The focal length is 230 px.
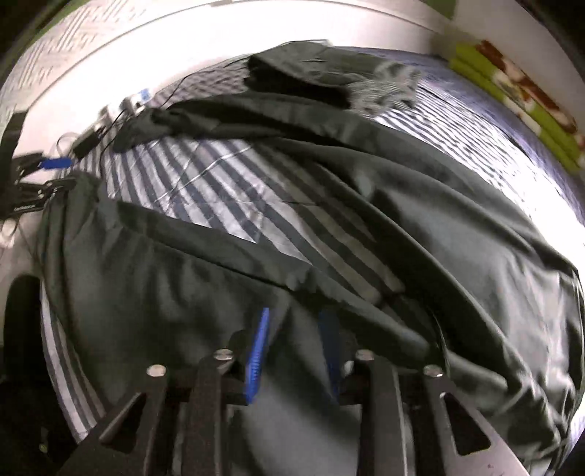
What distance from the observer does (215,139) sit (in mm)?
237

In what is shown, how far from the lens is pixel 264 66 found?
0.248m

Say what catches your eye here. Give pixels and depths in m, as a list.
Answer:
- pants (165, 293): 0.144 m

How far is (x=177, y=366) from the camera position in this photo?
12.0cm

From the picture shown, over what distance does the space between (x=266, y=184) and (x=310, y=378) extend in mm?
160

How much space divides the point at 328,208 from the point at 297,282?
68 millimetres

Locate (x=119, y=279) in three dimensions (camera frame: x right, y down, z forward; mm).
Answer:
(-144, 25, 146)

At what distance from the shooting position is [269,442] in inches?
3.74

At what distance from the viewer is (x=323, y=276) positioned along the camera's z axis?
5.81 inches

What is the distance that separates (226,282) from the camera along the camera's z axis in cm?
14.9

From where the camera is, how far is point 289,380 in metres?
0.117

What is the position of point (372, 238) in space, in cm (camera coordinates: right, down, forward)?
(6.2, -0.9, 16.6)

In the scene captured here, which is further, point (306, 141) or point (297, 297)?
point (306, 141)

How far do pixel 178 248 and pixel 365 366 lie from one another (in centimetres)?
15.6

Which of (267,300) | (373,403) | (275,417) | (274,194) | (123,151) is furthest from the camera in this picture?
(123,151)

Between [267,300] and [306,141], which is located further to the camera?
[306,141]

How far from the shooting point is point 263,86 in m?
0.271

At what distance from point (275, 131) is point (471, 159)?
0.900ft
